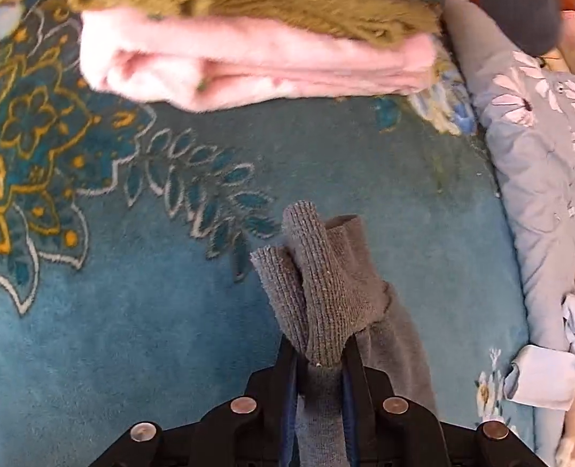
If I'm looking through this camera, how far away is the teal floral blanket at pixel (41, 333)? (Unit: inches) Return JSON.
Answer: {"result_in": 4.8}
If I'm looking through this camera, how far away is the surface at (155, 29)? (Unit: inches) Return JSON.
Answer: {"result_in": 5.3}
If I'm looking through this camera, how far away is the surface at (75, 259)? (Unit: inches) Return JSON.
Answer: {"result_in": 5.5}
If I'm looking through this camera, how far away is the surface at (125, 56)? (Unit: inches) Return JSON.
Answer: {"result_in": 5.7}
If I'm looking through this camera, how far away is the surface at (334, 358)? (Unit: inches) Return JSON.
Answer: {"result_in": 4.1}
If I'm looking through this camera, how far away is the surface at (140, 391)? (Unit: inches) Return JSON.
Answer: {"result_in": 5.6}
